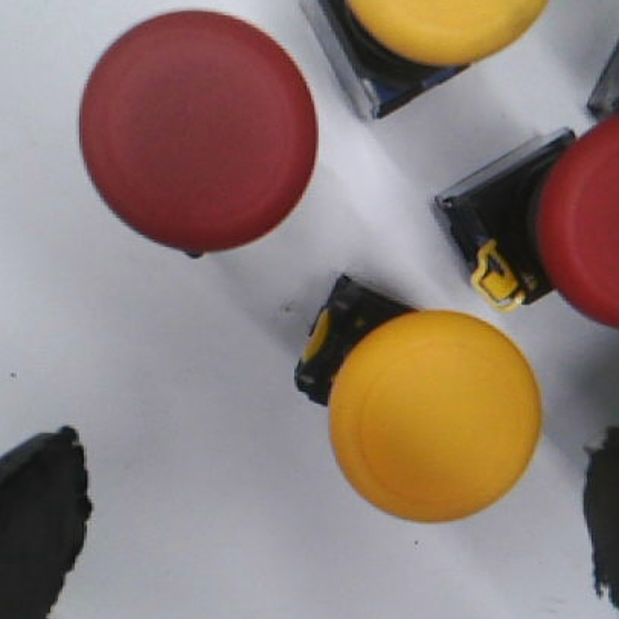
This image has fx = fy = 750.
Query: The yellow button located at 433,397 less wide than 3 inches?
Result: yep
Query: I'm curious how wide the red button located at 198,116 is. (in inches) Tell me briefly.
Result: Roughly 1.5 inches.
